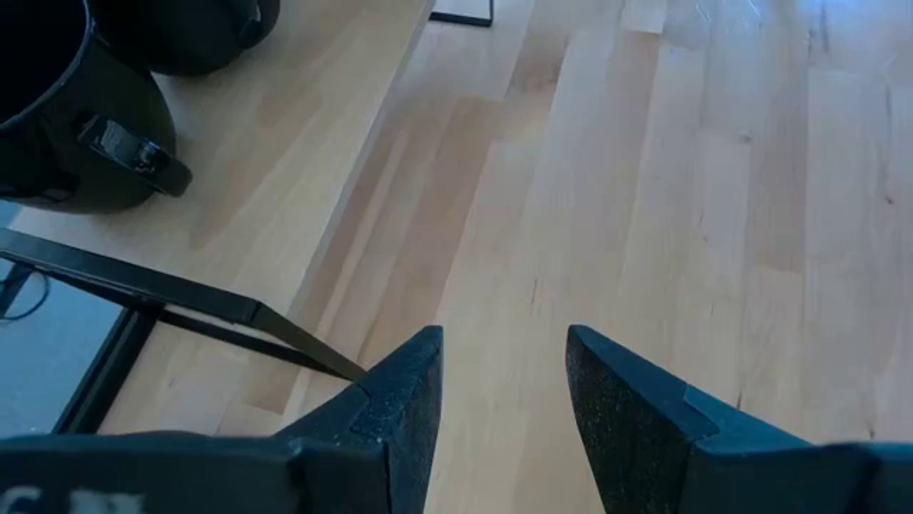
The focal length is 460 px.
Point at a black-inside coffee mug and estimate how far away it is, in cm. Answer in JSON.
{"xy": [87, 127], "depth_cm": 21.2}
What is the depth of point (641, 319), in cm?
37.2
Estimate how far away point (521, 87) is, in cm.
47.7
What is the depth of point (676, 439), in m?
0.061
